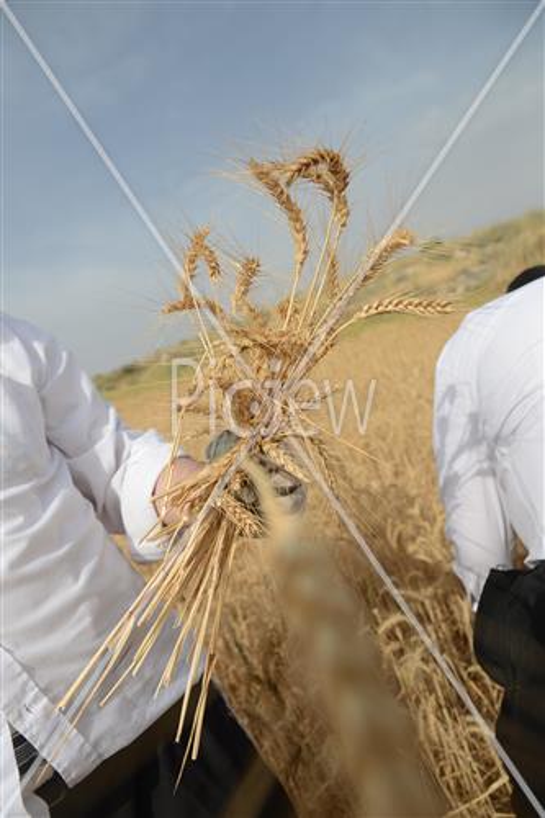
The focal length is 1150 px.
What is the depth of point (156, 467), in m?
1.282
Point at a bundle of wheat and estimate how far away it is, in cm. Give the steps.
Pixel: (252, 413)
Opposite edges: (76, 717), (341, 157)
Size in pixels = √((341 - 76)² + (717 - 157)²) = 620 px
Physical size ≈ 61.0 cm
Distance from the camera = focal length × physical size / size in pixels = 1150 × 61.0 / 620 = 113.1 cm
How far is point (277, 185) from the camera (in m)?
1.133
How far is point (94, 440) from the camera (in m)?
1.313
